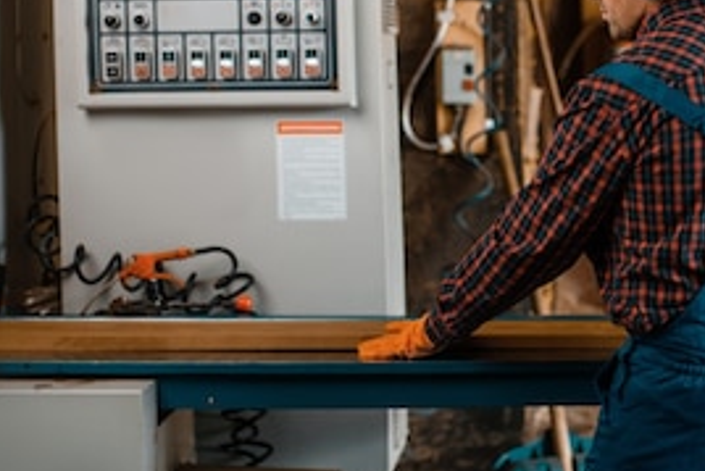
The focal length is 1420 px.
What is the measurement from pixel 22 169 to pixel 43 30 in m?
0.33

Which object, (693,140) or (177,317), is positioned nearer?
(693,140)

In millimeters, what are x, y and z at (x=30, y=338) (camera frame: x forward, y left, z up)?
(2928, 630, -200)

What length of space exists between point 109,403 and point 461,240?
193 cm

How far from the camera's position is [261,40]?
10.5ft

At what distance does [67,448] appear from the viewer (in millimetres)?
2719

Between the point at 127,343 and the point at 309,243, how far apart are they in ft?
1.93

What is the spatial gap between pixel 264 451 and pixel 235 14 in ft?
3.27

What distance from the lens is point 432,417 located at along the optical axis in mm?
4577

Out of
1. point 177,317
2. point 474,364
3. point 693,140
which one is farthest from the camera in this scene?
point 177,317

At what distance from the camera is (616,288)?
2.35 meters

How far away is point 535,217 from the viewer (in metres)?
2.38

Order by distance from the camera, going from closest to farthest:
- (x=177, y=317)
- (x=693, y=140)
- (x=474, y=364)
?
1. (x=693, y=140)
2. (x=474, y=364)
3. (x=177, y=317)

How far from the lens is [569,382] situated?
8.87ft

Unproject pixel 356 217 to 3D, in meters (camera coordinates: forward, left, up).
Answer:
(3.29, -0.01, 0.04)

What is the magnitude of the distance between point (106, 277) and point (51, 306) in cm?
17

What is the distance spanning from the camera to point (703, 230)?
2.26 meters

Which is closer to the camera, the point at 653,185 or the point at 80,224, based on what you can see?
the point at 653,185

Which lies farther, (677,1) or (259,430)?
(259,430)

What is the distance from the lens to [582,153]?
7.61 ft

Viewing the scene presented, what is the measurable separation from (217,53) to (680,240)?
133 cm

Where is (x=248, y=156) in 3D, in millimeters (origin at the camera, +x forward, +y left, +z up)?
(3282, 233, 181)

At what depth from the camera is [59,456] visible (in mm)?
2726
